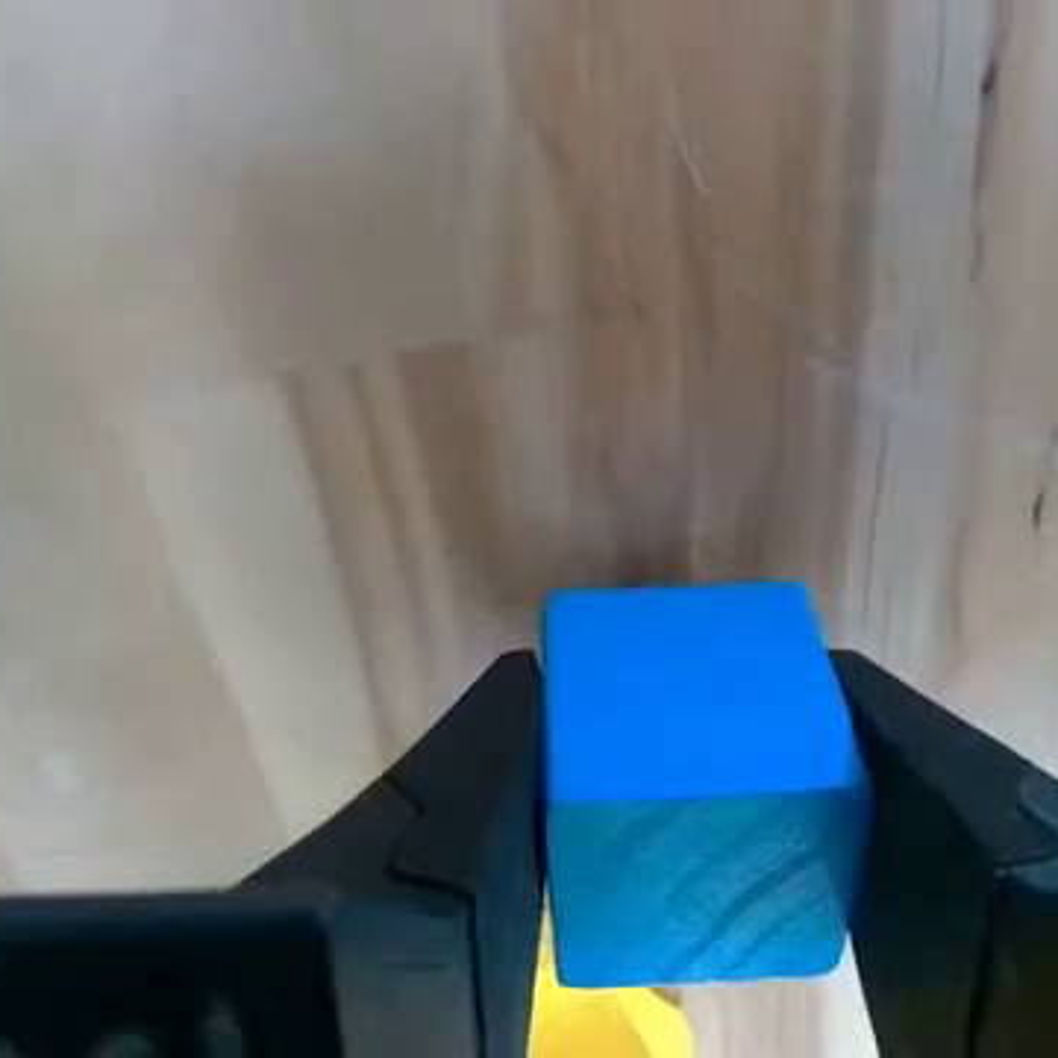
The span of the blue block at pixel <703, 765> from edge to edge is 0.03 m.
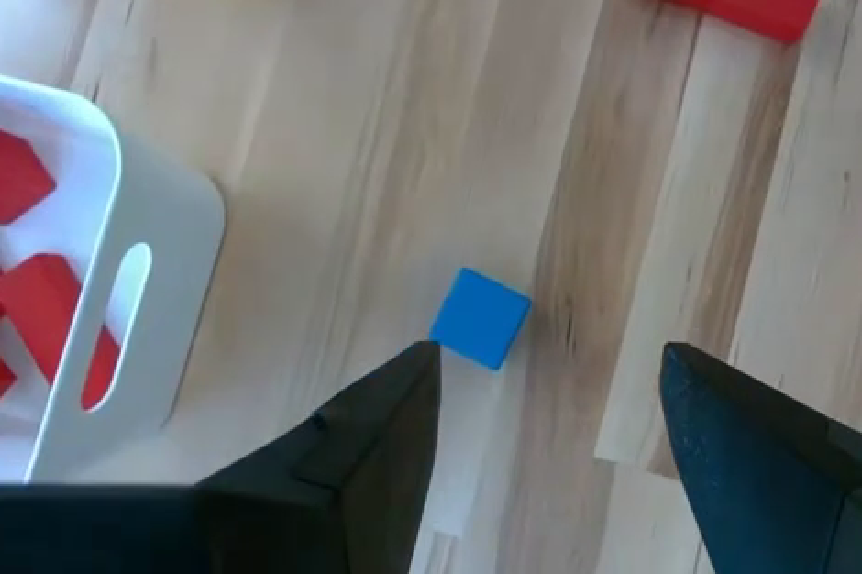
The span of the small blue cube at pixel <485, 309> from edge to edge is 0.03 m.
